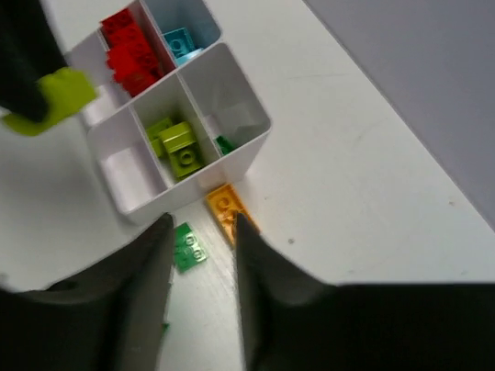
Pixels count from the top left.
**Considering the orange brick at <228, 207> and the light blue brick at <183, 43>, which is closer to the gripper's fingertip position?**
The orange brick.

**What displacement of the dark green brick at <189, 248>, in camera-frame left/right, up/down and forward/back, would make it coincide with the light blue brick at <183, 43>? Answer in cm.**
Left: 0.9 centimetres, up: 22.3 centimetres and forward: 2.4 centimetres.

